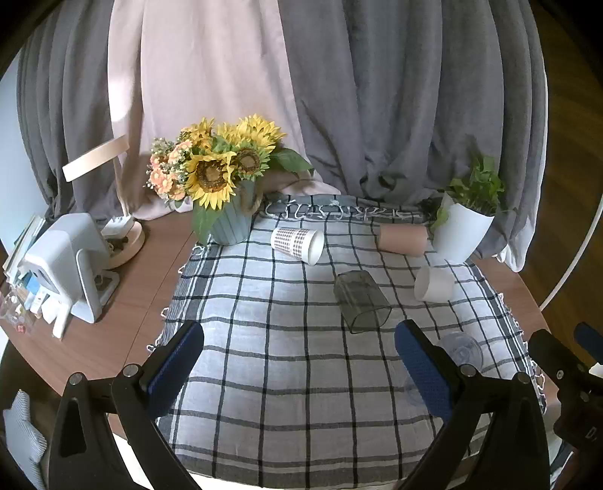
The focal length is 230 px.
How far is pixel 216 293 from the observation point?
324mm

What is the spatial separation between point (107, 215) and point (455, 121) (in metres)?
0.892

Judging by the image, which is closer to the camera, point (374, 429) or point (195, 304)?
point (374, 429)

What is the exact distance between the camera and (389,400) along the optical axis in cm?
21.0

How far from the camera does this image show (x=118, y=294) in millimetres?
313

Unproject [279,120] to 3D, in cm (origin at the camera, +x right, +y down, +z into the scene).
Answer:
(-4.2, -26.7, 41.4)

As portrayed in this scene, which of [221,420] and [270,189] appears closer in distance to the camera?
[221,420]

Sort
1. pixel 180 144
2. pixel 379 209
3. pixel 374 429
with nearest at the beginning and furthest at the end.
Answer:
pixel 374 429 < pixel 180 144 < pixel 379 209

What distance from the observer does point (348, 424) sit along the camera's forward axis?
0.191m

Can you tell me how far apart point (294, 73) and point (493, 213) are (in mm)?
455

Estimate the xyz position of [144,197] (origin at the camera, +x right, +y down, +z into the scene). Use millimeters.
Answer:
(-394, -141, 479)

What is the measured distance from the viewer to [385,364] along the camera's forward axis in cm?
24.7

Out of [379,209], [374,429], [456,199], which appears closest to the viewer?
[374,429]

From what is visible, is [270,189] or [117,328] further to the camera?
[270,189]

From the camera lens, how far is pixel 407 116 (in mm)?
361

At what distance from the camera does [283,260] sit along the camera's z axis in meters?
0.386

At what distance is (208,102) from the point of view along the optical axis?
0.371 metres

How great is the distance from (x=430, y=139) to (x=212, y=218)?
0.433 metres

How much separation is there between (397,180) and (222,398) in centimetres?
50.2

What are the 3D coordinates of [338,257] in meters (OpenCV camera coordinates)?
(0.067, 0.008, 0.400)

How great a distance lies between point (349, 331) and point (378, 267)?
143 millimetres

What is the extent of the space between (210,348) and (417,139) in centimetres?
49.6

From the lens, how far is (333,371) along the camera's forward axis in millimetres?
243
